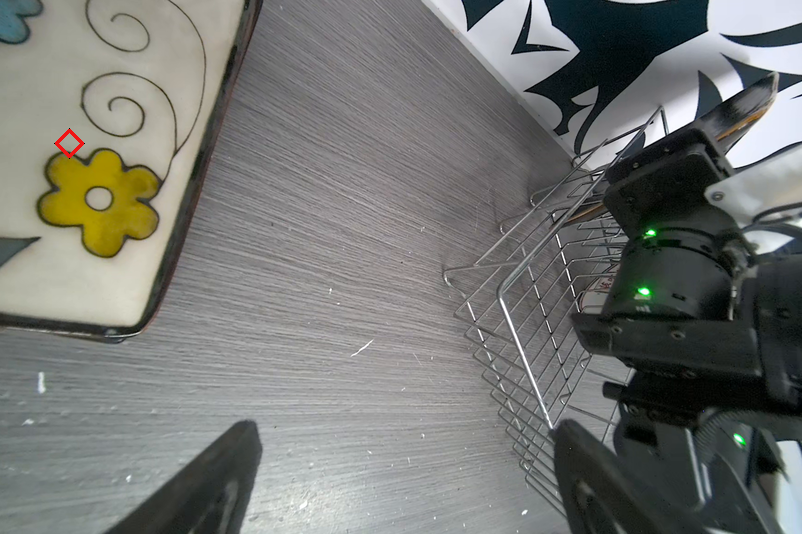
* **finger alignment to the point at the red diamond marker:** 164 millimeters left, 69 millimeters up
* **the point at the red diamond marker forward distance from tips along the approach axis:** 103 millimeters
